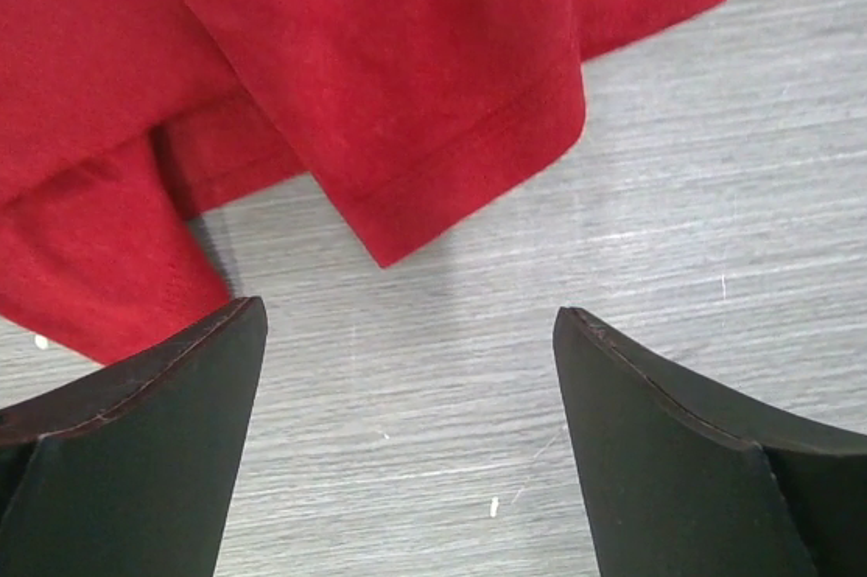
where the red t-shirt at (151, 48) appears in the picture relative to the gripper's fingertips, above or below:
Above.
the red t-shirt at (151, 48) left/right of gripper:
Left.
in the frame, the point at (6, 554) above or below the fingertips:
Below.
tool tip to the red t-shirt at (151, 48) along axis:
0.084 m.
